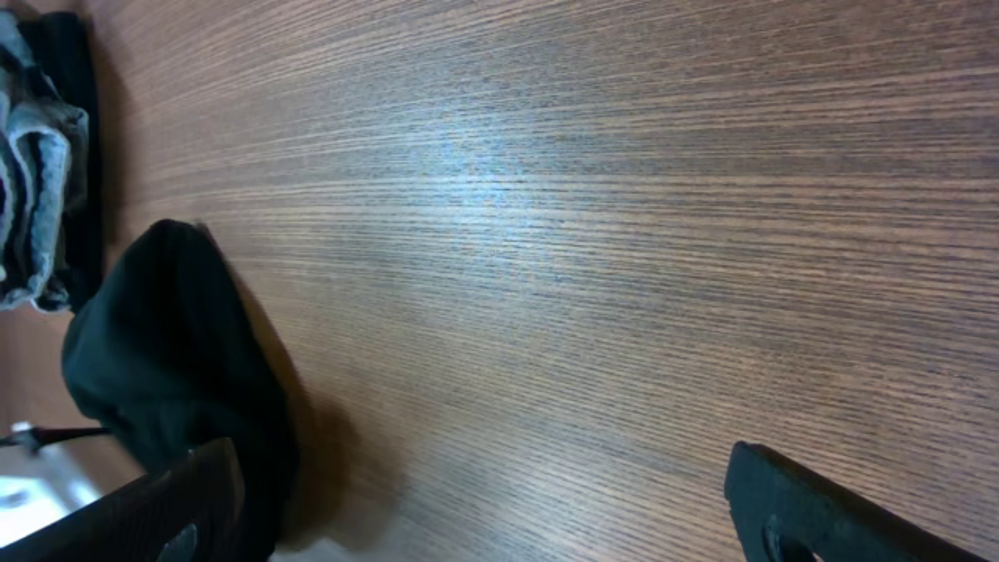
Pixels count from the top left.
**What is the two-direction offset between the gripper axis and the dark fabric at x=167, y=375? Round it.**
left by 8 inches; down by 4 inches

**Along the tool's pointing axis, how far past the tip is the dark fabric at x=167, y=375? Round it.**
7 inches

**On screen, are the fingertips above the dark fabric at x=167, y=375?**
no

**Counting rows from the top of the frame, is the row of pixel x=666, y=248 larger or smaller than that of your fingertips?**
smaller

